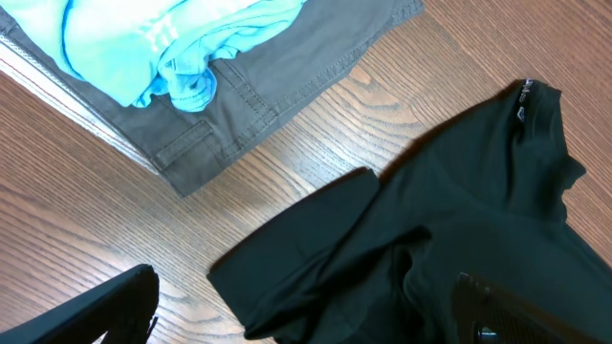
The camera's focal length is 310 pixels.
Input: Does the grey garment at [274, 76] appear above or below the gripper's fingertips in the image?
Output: The grey garment at [274, 76] appears above the gripper's fingertips in the image.
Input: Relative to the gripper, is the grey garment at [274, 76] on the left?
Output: yes
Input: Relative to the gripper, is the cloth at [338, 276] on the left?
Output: no
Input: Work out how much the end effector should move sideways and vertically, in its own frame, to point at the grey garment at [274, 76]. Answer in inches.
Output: It's 1.0in left and 1.3in up in the gripper's frame.
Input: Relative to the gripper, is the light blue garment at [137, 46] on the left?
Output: yes
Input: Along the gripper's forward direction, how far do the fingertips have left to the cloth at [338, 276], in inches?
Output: Close to 6.5in.
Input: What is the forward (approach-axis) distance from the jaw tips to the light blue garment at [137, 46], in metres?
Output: The light blue garment at [137, 46] is 0.145m ahead.
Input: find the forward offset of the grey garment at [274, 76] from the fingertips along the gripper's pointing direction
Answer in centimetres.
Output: The grey garment at [274, 76] is 17.3cm ahead.
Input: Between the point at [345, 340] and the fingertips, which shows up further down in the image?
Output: In the image, the point at [345, 340] appears further down.
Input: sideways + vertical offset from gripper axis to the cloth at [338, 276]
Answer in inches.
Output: Aligning the claw with the cloth at [338, 276] in the gripper's frame takes 1.3in right and 6.3in down.
